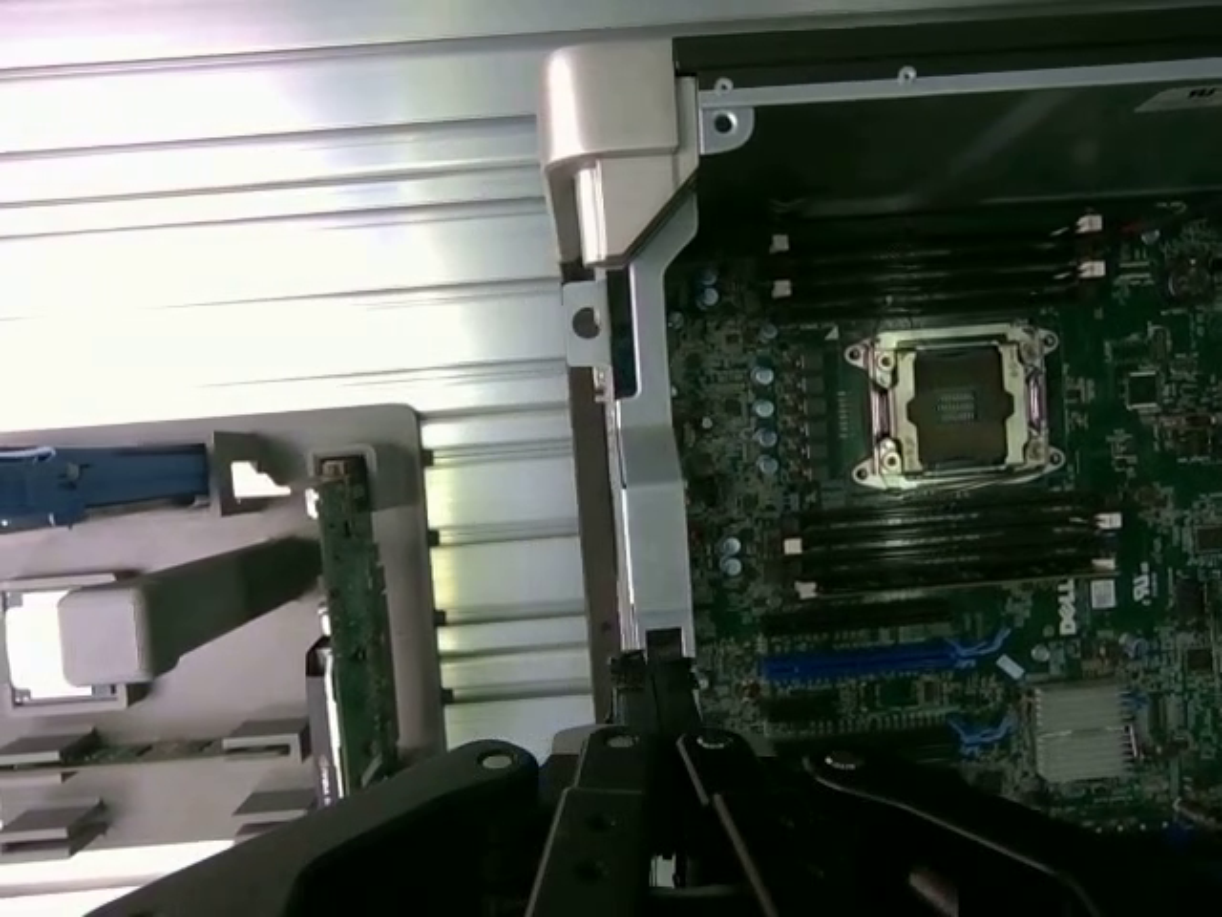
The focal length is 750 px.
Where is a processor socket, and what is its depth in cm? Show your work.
Pixel: (957, 392)
Endpoints: (869, 412), (1045, 400)
Size in pixels = √((1045 - 869)² + (412 - 400)²) = 176 px
Real size ≈ 8.4 cm
Distance from the camera = focal length · real size / size in pixels = 750 · 8.4 / 176 = 35.8 cm
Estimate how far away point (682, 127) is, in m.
0.202
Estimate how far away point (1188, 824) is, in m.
0.363
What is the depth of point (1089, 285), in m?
0.343
